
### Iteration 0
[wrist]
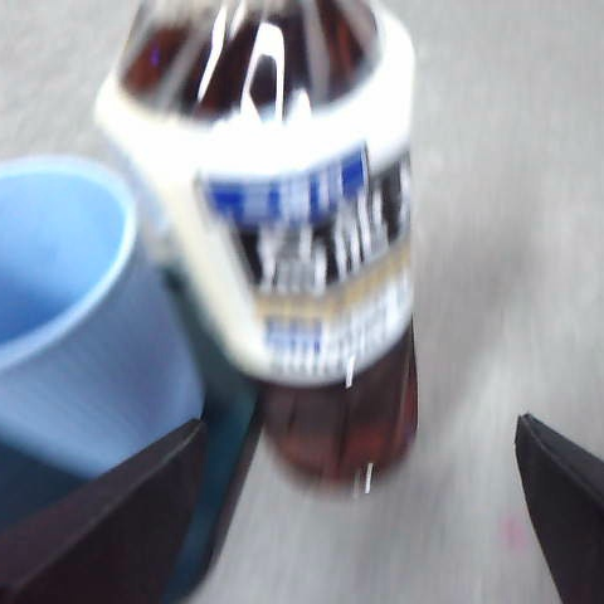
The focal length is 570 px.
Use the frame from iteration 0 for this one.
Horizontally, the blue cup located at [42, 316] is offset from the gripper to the left.

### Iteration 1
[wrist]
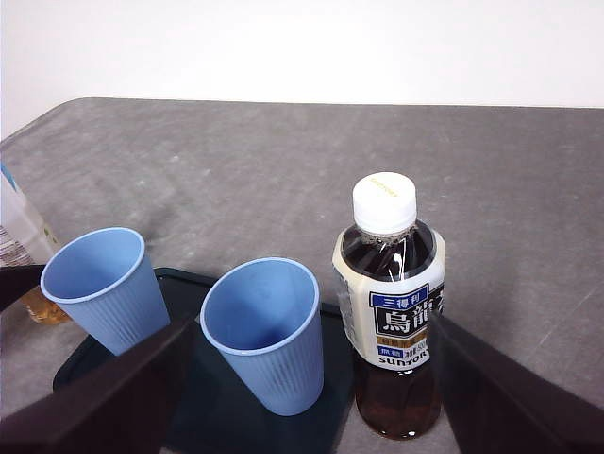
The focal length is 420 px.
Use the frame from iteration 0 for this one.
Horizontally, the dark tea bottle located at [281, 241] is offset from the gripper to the left.
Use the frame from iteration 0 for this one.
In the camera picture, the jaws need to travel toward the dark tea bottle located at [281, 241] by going up.
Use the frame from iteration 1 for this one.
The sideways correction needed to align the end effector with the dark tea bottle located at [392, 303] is 4 cm to the right.
